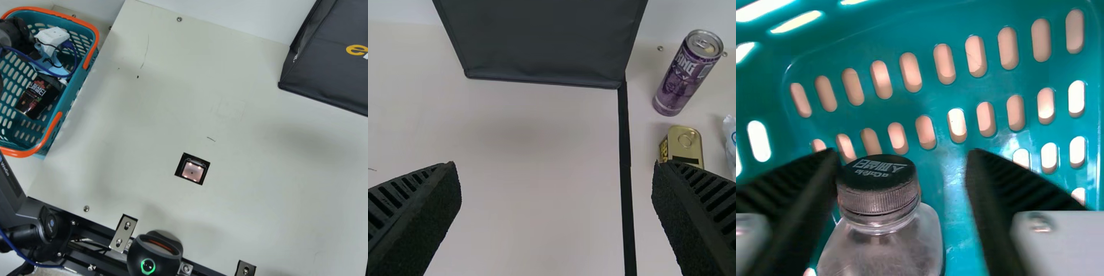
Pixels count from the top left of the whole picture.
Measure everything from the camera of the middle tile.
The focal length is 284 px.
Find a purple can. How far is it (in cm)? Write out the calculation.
Pixel: (686, 74)
Edges: (655, 109), (715, 34)
Span in the image = √((715 - 655)² + (109 - 34)²) = 96 px
Actual span ≈ 15.5 cm
Depth = focal length × actual span / span in the image = 284 × 15.5 / 96 = 45.9 cm
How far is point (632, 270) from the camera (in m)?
0.404
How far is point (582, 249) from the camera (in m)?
0.411
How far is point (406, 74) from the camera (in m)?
0.518
